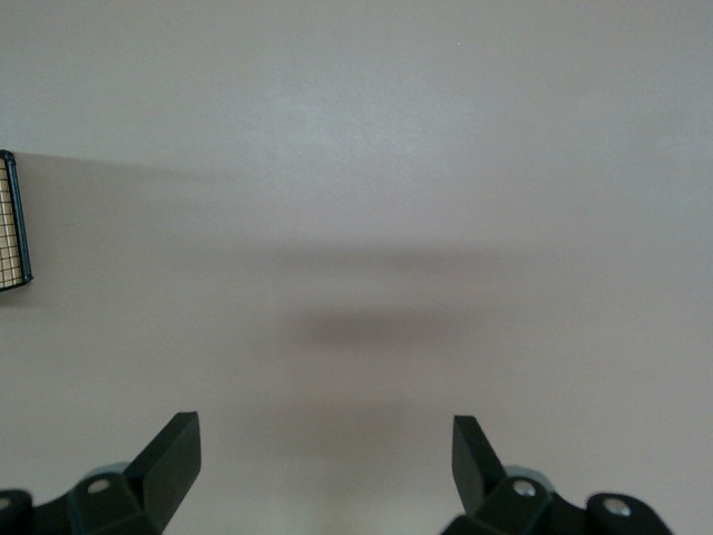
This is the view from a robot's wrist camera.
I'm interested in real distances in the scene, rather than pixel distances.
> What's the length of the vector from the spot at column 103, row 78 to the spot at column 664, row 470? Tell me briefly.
approx 86.6 cm
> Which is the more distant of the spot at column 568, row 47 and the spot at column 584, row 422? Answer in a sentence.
The spot at column 584, row 422 is the farther one.
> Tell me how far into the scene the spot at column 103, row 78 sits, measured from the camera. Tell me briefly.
Estimated at 48.9 cm.
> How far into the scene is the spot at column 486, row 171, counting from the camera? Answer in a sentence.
It's roughly 50.9 cm from the lens.
